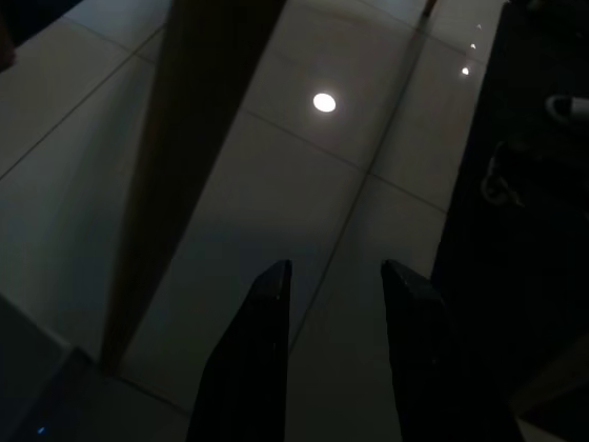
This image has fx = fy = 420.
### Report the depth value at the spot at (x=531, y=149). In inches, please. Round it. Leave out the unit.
36

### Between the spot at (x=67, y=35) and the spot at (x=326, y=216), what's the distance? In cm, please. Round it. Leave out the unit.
70

